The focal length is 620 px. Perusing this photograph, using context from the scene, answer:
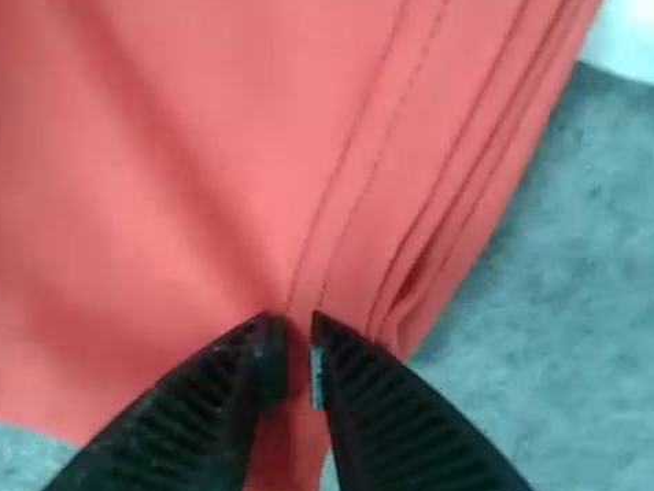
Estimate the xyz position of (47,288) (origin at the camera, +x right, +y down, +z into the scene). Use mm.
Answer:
(-62, 10, 137)

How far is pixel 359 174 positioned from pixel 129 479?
0.070 meters

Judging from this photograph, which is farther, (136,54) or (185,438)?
(136,54)

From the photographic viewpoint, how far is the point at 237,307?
0.136m

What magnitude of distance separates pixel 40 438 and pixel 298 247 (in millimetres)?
88

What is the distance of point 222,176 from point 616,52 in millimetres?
80

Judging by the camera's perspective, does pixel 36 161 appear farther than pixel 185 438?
Yes

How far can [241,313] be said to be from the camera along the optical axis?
0.136 meters

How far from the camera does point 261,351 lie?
120 mm

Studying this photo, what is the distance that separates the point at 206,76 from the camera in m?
0.124

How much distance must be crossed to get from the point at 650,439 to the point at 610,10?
113 mm

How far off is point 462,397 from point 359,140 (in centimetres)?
7.3

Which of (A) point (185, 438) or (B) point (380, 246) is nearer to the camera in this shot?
(A) point (185, 438)

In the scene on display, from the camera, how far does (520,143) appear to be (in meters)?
0.122

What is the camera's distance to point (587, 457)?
16.6 cm

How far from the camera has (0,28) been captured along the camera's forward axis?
0.118m

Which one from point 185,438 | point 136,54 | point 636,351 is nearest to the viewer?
point 185,438

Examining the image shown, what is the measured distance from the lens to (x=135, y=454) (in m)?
0.091

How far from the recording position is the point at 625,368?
156 mm

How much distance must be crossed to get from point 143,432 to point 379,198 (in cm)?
6.3

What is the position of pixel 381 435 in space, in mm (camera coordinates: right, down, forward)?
(9, 30, 97)

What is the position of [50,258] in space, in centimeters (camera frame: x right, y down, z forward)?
(-6.0, 0.3, 13.5)

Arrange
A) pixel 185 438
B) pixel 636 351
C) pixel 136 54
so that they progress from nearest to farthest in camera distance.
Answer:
pixel 185 438
pixel 136 54
pixel 636 351
